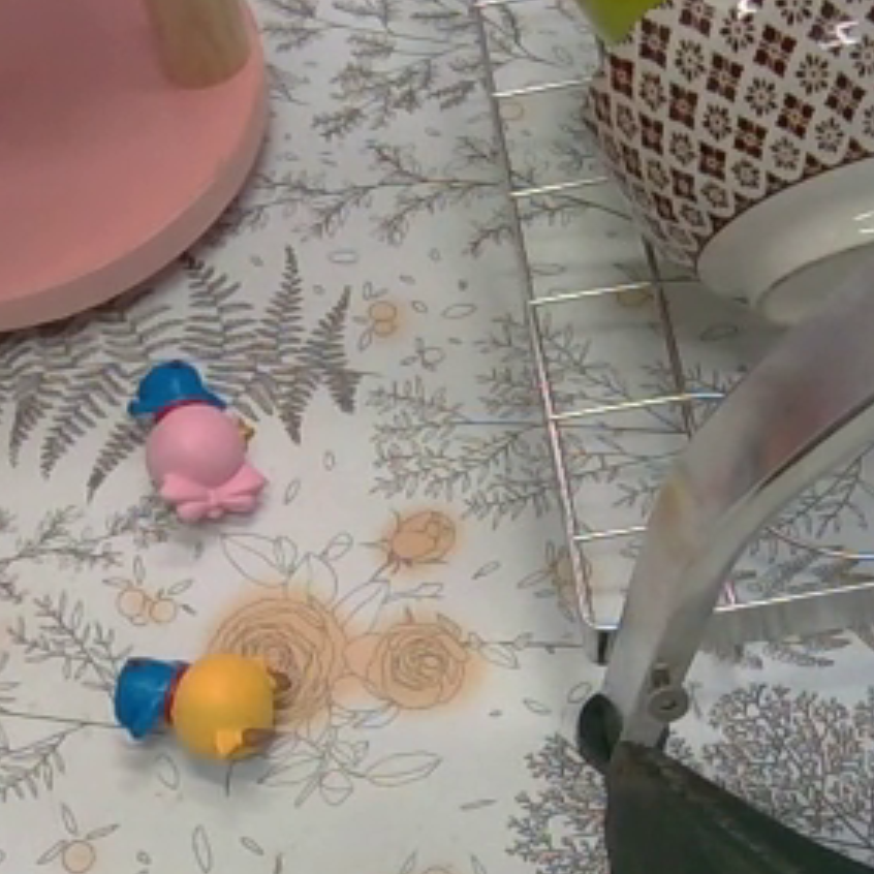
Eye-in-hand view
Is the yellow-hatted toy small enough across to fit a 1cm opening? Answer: no
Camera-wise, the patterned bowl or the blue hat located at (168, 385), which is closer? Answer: the patterned bowl
